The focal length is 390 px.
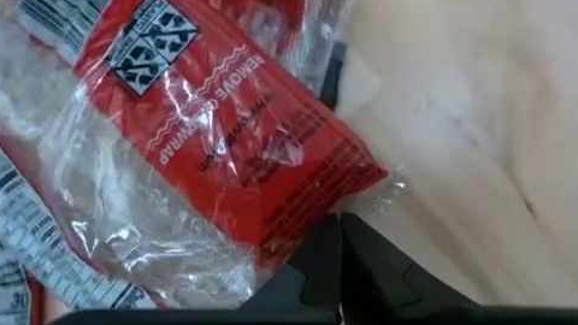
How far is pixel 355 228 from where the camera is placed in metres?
0.093

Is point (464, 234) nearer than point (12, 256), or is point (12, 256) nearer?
point (464, 234)

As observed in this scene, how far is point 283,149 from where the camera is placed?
94 millimetres

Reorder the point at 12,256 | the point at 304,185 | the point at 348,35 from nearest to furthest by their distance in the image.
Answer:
the point at 304,185, the point at 348,35, the point at 12,256

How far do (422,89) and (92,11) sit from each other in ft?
0.299

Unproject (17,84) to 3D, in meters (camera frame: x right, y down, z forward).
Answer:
(-0.078, -0.022, 0.114)

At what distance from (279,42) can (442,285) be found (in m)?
0.077

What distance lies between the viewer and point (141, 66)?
100 millimetres

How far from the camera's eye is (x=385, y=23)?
0.114 metres

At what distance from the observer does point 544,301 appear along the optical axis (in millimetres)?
94

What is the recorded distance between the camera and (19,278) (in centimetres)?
14.3

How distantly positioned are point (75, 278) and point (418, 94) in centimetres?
11.3

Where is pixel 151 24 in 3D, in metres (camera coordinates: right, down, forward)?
(-0.035, -0.035, 0.099)

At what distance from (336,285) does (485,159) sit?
6.1 centimetres

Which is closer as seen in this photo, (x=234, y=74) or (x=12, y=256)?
(x=234, y=74)

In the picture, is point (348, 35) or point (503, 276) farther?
point (348, 35)

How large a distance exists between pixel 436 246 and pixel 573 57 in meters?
0.060

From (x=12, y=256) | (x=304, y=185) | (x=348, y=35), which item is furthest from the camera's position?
(x=12, y=256)

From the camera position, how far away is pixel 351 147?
94mm

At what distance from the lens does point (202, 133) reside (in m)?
0.097

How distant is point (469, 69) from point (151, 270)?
0.342 feet

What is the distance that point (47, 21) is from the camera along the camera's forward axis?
4.25 inches

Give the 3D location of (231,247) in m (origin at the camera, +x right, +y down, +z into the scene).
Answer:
(-0.015, 0.022, 0.102)
